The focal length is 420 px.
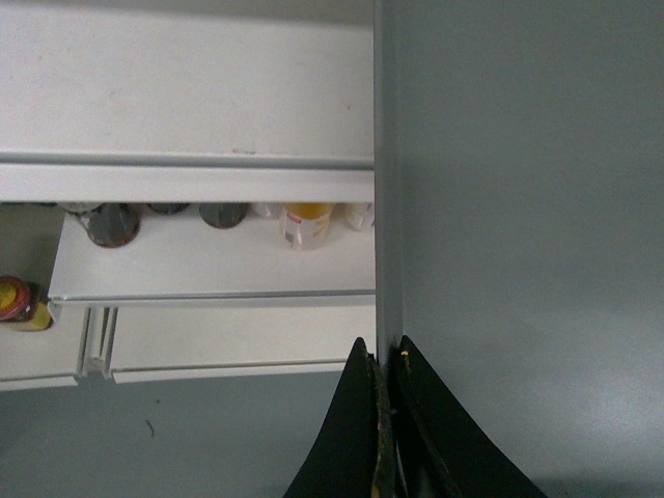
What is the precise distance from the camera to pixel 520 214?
0.122 metres

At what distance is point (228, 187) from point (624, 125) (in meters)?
0.224

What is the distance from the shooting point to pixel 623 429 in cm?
10.4

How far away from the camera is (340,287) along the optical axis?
0.563m

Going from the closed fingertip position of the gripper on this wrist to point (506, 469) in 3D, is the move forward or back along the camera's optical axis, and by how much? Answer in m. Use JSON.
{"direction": "back", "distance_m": 0.037}

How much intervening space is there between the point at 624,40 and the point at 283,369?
72.8 cm

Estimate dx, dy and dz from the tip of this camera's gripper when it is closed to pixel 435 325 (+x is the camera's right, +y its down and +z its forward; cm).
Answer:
(1.5, -0.5, 0.7)

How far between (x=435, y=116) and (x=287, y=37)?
255mm

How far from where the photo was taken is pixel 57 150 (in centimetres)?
27.2

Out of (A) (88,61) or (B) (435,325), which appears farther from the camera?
(A) (88,61)

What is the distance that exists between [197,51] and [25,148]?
0.137m

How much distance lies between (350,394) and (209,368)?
746 mm

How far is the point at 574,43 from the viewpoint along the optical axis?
0.144 metres

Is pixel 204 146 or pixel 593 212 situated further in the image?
pixel 204 146

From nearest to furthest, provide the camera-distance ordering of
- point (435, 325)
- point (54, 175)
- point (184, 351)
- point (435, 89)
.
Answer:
point (435, 325)
point (435, 89)
point (54, 175)
point (184, 351)

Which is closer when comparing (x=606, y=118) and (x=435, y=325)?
(x=435, y=325)

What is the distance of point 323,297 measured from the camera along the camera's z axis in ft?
1.839

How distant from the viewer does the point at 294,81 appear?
0.315 metres

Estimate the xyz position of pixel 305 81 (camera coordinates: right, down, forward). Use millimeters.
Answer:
(-29, -133, 316)

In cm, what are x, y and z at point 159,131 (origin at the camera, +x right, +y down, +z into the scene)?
(-12.6, -8.6, 28.6)

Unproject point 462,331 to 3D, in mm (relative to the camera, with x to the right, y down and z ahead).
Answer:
(31, 19, 109)

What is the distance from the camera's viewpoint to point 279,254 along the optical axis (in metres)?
0.571

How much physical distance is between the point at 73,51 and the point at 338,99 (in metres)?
0.198

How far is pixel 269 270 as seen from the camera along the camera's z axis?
1.842ft

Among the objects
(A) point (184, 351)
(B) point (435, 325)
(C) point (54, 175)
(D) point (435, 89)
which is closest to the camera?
(B) point (435, 325)

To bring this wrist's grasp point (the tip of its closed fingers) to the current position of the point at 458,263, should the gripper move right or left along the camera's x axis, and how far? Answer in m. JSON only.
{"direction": "right", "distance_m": 0.022}

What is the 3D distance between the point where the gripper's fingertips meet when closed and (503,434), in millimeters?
36
